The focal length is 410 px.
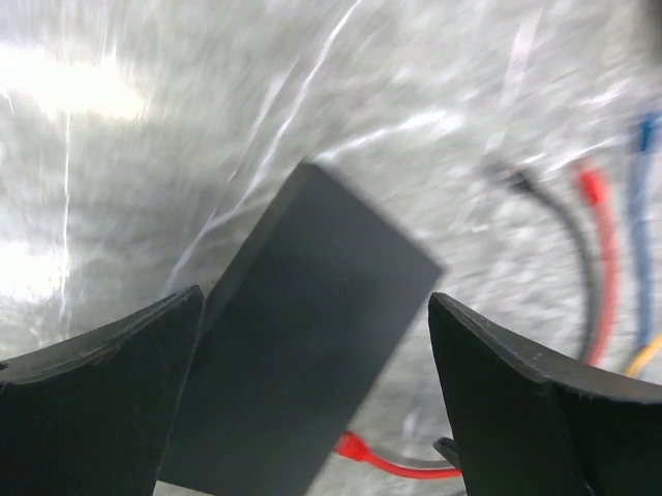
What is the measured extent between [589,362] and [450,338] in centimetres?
31.2

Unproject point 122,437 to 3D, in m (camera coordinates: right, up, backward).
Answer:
(-0.048, -0.044, -0.093)

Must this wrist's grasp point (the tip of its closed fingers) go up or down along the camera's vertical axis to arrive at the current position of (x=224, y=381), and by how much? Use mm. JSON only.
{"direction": "down", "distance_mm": 41}

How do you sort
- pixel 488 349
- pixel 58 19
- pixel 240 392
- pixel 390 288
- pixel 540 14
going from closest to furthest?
1. pixel 488 349
2. pixel 58 19
3. pixel 240 392
4. pixel 390 288
5. pixel 540 14

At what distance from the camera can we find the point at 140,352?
102mm

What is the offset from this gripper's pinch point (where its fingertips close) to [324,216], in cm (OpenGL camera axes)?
(0.3, 3.3, -3.8)

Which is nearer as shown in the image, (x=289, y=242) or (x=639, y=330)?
(x=289, y=242)

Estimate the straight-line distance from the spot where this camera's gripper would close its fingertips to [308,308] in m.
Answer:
0.045

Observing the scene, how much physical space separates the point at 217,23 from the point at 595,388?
0.612 ft

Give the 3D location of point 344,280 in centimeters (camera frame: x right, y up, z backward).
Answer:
(0.8, -1.5, -19.8)

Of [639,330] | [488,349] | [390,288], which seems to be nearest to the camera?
[488,349]

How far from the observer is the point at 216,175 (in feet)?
0.611

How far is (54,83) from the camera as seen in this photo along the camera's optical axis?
153 millimetres

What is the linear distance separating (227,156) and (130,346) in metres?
0.112

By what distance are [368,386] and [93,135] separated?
0.177 m

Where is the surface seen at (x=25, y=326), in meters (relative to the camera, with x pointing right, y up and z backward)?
(-0.125, -0.031, -0.165)

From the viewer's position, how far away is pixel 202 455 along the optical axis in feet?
0.608

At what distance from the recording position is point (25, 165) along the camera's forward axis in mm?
154

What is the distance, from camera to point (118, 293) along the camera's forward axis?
0.178m

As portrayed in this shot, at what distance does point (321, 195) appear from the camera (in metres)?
0.184

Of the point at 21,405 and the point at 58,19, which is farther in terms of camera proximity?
the point at 58,19

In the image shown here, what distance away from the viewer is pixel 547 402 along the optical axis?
66 mm

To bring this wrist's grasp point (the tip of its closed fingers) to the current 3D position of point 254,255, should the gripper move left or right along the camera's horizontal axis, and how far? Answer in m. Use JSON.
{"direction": "left", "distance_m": 0.027}

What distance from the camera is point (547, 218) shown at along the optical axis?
295 millimetres

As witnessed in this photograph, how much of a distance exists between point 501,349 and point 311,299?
11.3 centimetres

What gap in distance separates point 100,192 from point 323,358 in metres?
0.126

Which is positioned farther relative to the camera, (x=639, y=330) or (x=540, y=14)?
(x=639, y=330)
